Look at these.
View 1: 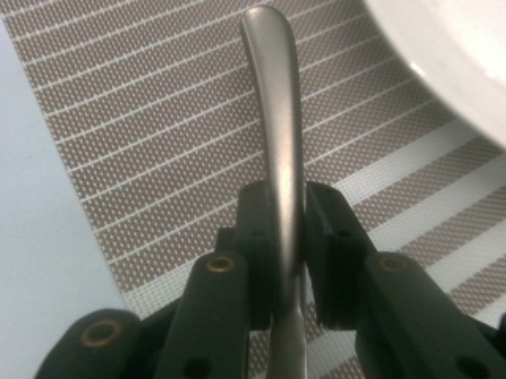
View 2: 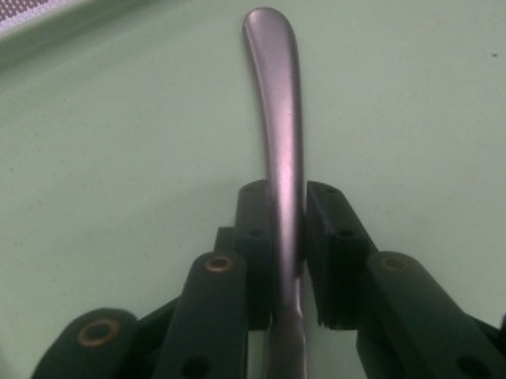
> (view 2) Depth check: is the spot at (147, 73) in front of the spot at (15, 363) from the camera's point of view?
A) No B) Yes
A)
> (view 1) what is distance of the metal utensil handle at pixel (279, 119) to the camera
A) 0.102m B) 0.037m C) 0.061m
A)
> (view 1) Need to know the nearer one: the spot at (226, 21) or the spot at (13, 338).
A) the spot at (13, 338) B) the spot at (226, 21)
A)
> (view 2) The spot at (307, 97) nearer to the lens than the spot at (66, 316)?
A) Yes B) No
B)
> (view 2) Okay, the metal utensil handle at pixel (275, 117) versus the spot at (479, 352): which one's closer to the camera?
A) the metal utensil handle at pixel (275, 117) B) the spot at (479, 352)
B)
